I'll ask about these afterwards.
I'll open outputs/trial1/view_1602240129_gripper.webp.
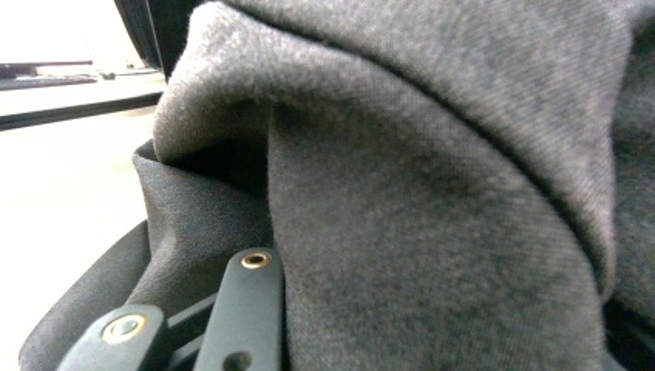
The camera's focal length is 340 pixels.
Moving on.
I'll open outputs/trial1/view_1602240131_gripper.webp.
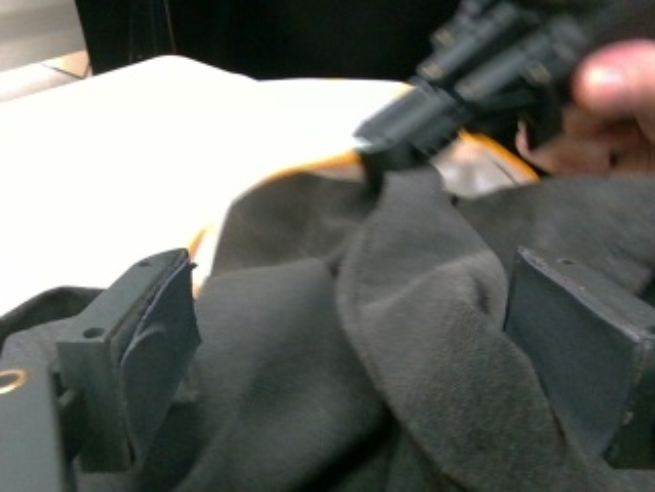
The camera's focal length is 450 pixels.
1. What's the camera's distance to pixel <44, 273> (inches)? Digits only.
10.1
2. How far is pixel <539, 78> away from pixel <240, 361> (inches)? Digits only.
5.8
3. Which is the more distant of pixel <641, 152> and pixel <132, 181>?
pixel <132, 181>
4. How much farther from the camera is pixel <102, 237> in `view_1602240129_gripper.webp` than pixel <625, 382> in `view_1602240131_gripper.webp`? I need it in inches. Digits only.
17.2
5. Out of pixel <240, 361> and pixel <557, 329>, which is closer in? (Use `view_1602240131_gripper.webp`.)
pixel <557, 329>
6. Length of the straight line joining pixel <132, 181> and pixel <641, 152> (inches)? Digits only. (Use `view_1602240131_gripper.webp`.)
12.6
